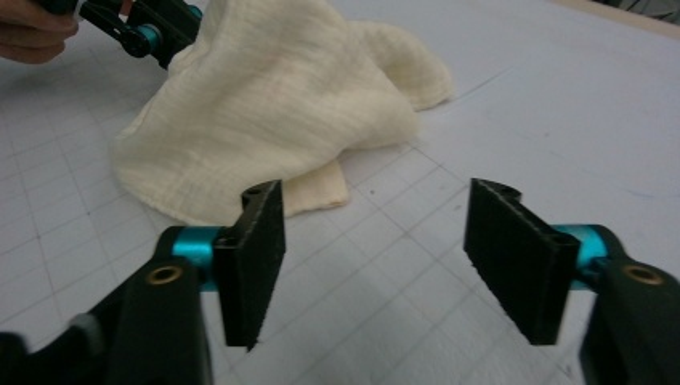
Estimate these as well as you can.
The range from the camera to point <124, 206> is 18.6 centimeters.
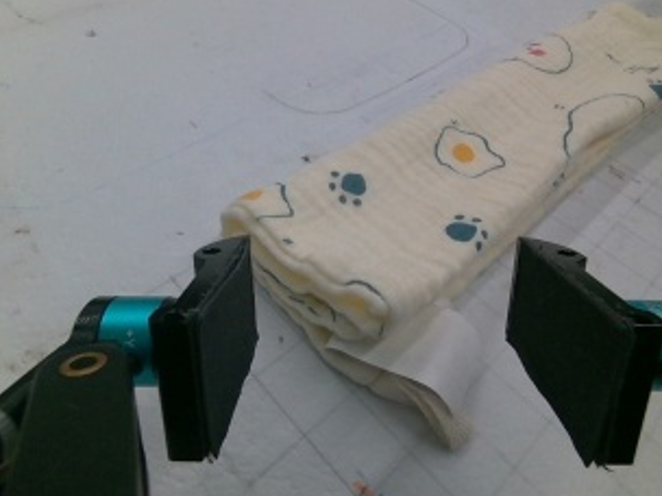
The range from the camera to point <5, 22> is 26.3 centimeters.
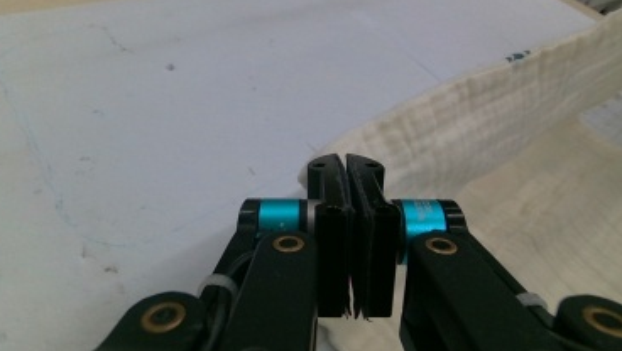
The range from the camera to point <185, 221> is 18.1 centimeters.
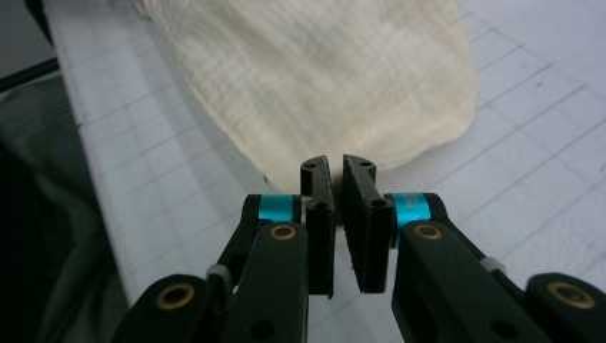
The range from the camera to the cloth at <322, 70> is 16.1 centimeters.
